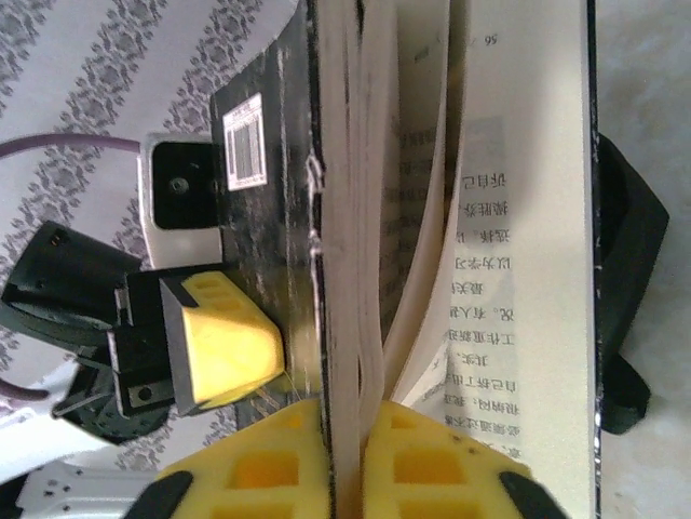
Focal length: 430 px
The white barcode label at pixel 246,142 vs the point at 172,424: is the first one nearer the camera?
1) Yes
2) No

1) Yes

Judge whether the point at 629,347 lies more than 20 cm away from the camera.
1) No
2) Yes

2) Yes

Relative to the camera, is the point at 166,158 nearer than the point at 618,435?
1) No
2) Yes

2) Yes

